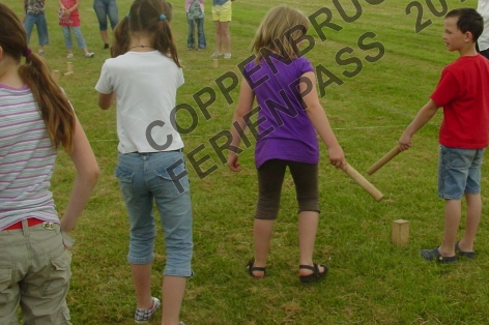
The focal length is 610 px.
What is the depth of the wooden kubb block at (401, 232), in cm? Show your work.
Edges: (400, 219), (400, 246)
Actual span ≈ 22.6 cm
Span in the image = 246 − 219 = 27 px
Depth = focal length × actual span ÷ span in the image = 610 × 22.6 ÷ 27 = 510.6 cm
